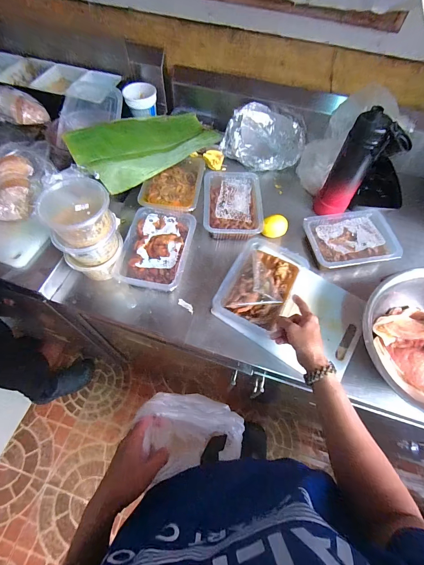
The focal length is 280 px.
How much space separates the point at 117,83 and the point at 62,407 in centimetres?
120.3

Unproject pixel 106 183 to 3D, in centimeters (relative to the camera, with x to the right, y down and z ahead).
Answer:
(-25.1, -23.6, 65.6)

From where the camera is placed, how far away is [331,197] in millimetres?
641

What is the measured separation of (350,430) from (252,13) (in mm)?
863

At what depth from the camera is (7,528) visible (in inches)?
39.18

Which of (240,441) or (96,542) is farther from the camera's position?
(240,441)

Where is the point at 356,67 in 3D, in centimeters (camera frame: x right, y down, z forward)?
(34.1, -50.6, 63.7)

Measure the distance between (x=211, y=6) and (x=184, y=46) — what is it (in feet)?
0.373

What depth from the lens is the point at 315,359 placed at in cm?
42.0

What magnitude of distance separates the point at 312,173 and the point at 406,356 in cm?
47.6

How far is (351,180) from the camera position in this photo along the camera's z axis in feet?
1.943

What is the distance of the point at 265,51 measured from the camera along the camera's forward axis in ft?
2.211

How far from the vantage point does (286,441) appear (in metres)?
1.163

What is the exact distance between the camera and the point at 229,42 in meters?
0.679

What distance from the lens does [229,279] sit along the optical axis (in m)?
0.555

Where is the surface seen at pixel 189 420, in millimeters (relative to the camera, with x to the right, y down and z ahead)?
(-34, 212, 429)

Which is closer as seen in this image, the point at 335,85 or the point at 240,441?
the point at 240,441

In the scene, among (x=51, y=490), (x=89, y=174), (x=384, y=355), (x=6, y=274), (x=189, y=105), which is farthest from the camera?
(x=51, y=490)

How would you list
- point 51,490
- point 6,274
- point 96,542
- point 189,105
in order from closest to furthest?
point 96,542 → point 6,274 → point 189,105 → point 51,490

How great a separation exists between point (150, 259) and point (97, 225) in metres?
0.133

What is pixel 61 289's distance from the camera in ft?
1.964

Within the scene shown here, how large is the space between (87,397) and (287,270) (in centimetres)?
107.6

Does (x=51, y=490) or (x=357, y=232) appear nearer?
(x=357, y=232)
